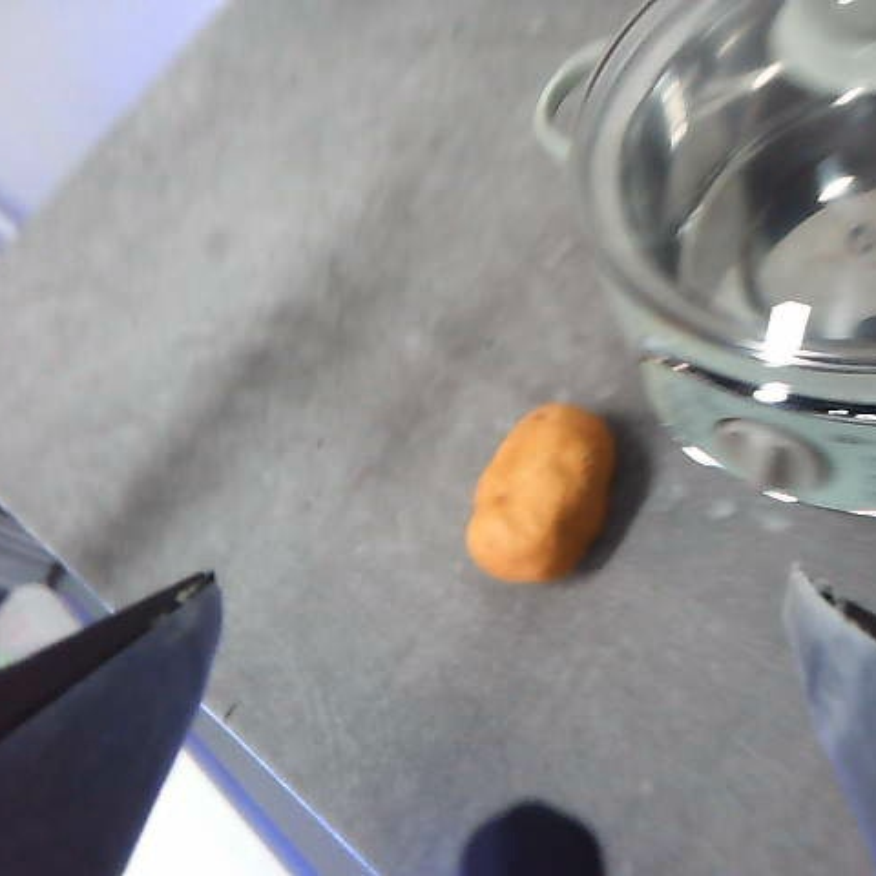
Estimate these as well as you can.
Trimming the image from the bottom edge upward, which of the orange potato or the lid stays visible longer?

the lid

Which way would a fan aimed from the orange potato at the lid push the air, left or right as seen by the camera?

right

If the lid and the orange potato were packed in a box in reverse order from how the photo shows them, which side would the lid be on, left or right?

left

